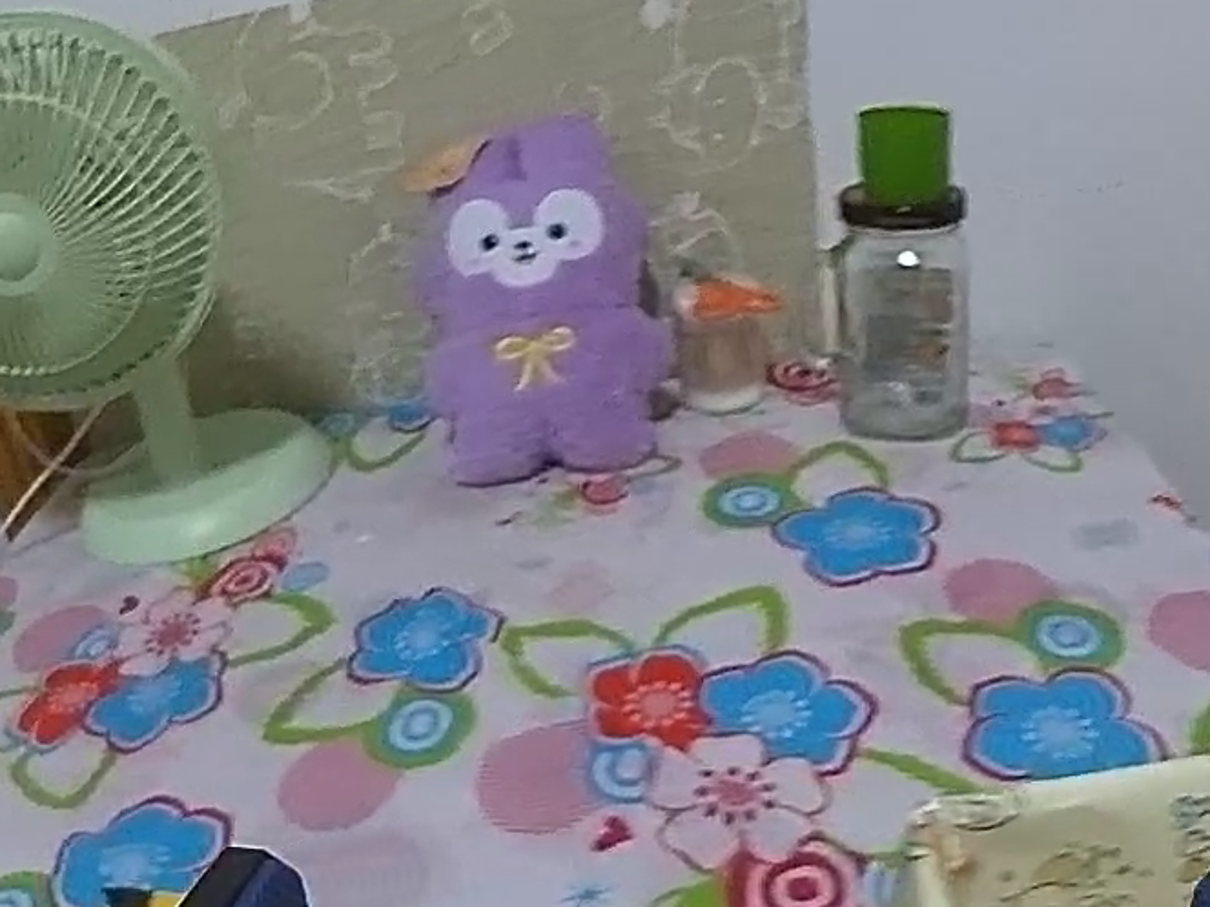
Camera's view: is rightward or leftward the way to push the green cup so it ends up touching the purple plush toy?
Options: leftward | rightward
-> leftward
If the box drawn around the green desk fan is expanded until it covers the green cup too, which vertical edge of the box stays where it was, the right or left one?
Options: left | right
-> left
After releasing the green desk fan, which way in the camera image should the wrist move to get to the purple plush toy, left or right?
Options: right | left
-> right
